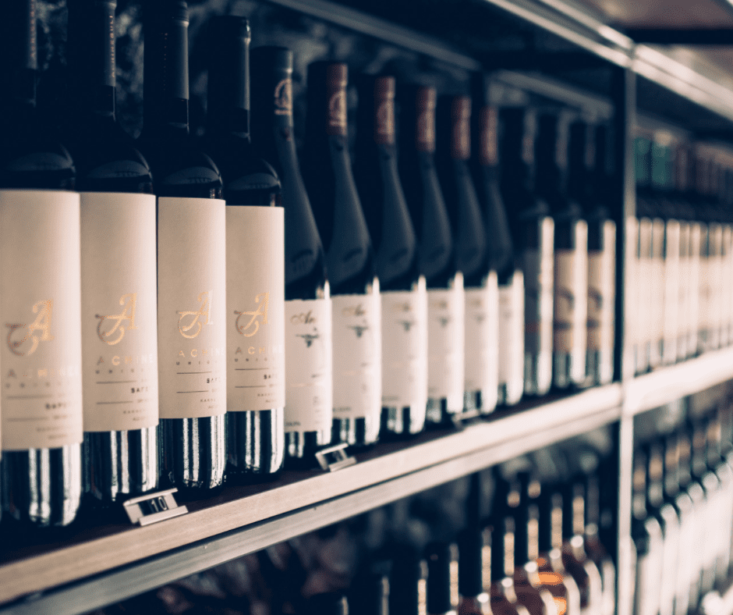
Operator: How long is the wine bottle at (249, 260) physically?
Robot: close to 31 centimeters
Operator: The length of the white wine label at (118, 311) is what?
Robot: 14 centimeters or so.
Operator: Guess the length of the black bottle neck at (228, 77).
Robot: Roughly 8 centimeters at its longest.
